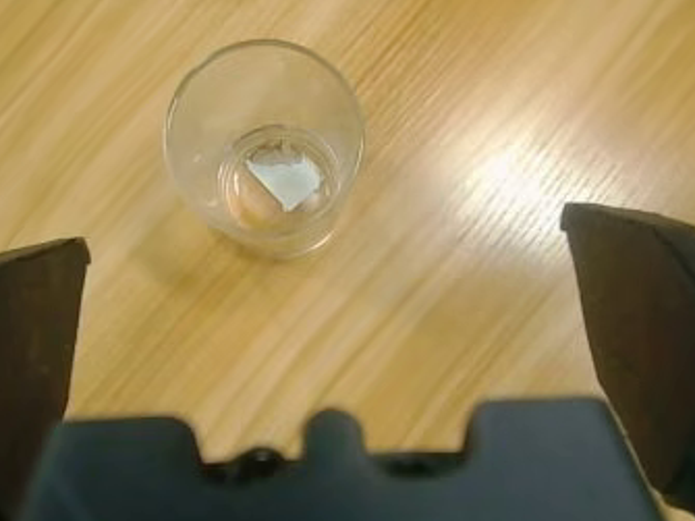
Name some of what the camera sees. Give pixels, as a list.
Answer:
- glass (262, 144)

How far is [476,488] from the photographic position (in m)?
0.05

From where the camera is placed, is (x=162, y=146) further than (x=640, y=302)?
Yes

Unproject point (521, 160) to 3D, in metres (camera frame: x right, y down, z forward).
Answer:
(0.084, -0.048, 0.304)

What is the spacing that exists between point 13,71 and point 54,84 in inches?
0.85

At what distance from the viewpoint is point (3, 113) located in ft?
0.97

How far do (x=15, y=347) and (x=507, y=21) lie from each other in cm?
28.6

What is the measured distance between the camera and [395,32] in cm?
30.9

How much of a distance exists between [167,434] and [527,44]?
0.30 metres

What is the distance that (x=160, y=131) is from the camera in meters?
0.30

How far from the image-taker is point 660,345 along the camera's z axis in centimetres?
9.2

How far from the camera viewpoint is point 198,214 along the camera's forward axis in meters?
0.29

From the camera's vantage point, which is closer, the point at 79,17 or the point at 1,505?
the point at 1,505

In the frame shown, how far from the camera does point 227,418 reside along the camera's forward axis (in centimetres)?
28.5

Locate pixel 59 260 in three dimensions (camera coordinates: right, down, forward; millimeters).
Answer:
(-52, 0, 109)

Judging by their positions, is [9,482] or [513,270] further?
[513,270]

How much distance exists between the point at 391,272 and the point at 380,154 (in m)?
0.06

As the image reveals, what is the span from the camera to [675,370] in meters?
0.09
